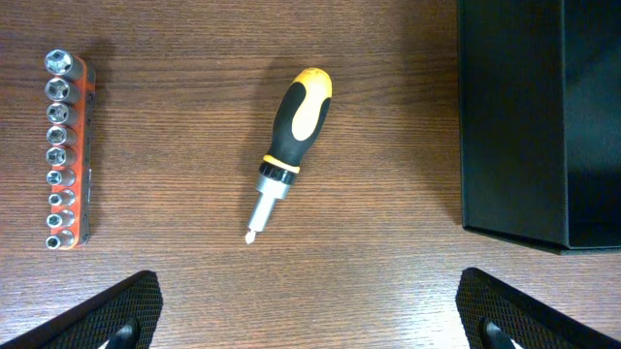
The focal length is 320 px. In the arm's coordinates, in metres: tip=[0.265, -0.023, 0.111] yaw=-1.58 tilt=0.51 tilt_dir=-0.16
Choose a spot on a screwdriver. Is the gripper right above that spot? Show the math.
Screwdriver: at (305, 105)
Spot straight below the gripper: (294, 232)
Error right in the image ≈ 0.004 m
Error up in the image ≈ 0.080 m
Image right, in the arm's axes = (cos(yaw), sin(yaw)) = (cos(-1.58), sin(-1.58)) = (-0.009, -1.000)
Image up, in the arm's axes = (-sin(yaw), cos(yaw)) = (1.000, -0.009)
Move = error right × image right + error up × image up = 0.004 × (-0.009, -1.000) + 0.080 × (1.000, -0.009) = (0.080, -0.005) m
Target = tip + move = (0.265, -0.023) + (0.080, -0.005) = (0.345, -0.028) m
Length of the move = √(0.080² + (-0.005)²) = 0.080 m
Lined up (within 0.02 m)? 0.080 ≥ 0.02, so no
